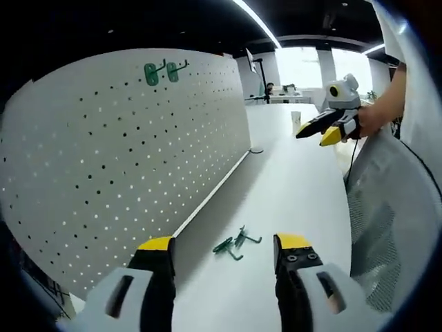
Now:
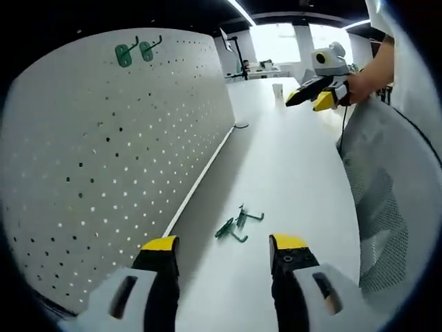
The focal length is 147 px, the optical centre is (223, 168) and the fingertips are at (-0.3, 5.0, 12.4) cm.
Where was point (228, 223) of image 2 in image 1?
[227, 241]
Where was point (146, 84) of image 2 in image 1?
[170, 103]
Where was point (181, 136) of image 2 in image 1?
[197, 155]
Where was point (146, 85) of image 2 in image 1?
[170, 104]
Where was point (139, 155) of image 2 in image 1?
[156, 168]
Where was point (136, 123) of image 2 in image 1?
[157, 139]
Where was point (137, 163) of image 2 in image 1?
[153, 174]
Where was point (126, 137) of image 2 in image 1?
[146, 150]
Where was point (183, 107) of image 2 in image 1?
[202, 128]
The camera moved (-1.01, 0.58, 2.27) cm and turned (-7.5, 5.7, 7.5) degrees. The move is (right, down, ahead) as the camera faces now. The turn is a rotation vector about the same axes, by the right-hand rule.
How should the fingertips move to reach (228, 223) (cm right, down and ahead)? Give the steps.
Same point in image 1: (227, 241)
Lens distortion: small
Corrected for the turn = (227, 241) rotated by (7.5, -5.7, -7.5) degrees = (220, 218)
Shift in x = 220 - 228 = -8 px, too small to triangulate
Estimated depth ≈ 23.4 cm
Right of the camera ≈ 0.9 cm
Down from the camera ≈ 9.2 cm
Offset = (right, down, depth) - fingertips = (0.9, 9.2, 23.4) - (-0.3, 5.0, 12.4) = (1.2, 4.2, 11.0) cm
Between the fingers? no
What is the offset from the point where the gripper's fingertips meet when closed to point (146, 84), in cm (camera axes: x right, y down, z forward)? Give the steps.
Same point in image 1: (170, 103)
Lens distortion: too large to triangulate
Estimated depth ≈ 18.9 cm
Right of the camera ≈ -12.7 cm
Down from the camera ≈ -14.1 cm
Offset = (right, down, depth) - fingertips = (-12.7, -14.1, 18.9) - (-0.3, 5.0, 12.4) = (-12.4, -19.1, 6.5) cm
Between the fingers? no
